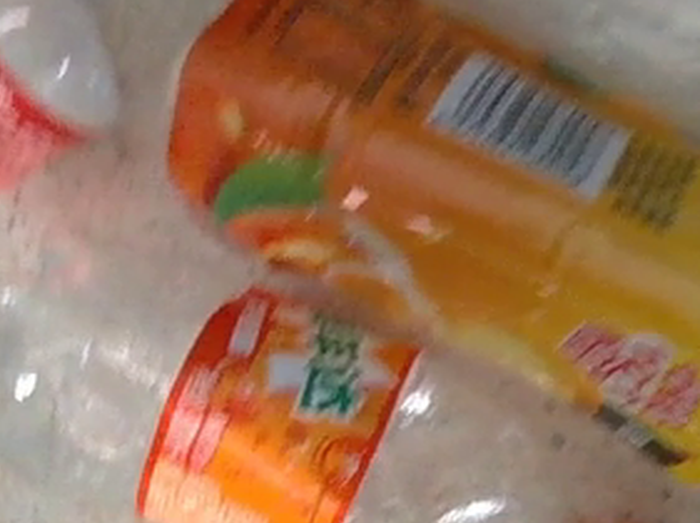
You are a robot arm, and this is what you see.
**To put the barcode dead centre, is aiming the camera a bit more to the right the correct fix?**
Yes.

**With col = int(2 * x / width), which index would the barcode get, column 1 or column 0?**
Column 1.

